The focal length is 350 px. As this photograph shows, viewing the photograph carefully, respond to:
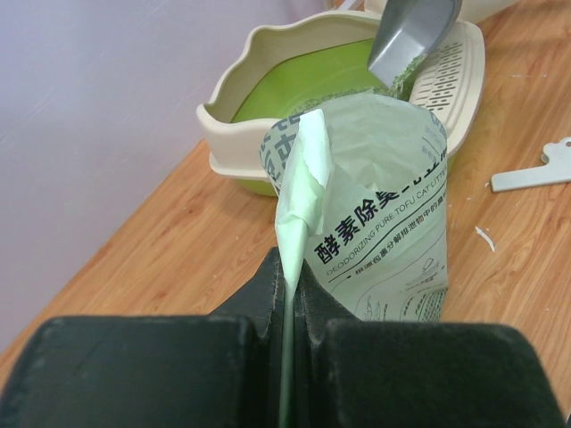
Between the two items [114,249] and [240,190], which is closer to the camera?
[240,190]

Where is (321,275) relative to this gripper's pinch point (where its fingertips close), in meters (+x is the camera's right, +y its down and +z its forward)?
(0.016, 0.011, 0.024)

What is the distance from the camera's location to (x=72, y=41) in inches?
21.50

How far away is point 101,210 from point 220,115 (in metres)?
0.327

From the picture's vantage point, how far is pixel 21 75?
517 millimetres

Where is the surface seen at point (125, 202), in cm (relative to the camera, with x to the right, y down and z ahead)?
(-32.9, -2.9, 68.8)

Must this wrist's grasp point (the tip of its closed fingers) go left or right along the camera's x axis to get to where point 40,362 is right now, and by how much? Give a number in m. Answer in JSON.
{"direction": "left", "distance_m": 0.022}

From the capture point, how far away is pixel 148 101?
0.656 meters

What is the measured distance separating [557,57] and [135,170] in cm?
70.6

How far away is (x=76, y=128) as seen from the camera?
0.588 meters

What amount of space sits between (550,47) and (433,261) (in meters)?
0.449

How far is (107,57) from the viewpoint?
0.587m

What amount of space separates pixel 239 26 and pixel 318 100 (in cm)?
27.1

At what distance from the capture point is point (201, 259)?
532mm

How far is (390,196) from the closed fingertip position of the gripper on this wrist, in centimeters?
6.0

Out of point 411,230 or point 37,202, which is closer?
point 411,230

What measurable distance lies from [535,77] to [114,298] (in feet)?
2.298

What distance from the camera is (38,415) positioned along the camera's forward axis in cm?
2.8

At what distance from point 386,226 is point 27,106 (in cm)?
60.6

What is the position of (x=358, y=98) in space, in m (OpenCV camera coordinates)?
(0.041, -0.072, 0.212)

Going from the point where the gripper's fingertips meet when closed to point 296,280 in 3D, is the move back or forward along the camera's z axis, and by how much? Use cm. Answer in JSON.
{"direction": "back", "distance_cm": 4.1}

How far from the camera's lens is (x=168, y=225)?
624mm

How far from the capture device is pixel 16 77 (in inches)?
20.22

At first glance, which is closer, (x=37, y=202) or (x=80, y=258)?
(x=37, y=202)

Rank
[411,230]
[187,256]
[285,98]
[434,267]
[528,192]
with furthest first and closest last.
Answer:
[285,98] → [187,256] → [528,192] → [434,267] → [411,230]

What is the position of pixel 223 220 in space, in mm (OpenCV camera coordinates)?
(-109, 5, 562)

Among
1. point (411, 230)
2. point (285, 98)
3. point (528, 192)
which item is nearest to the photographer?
point (411, 230)
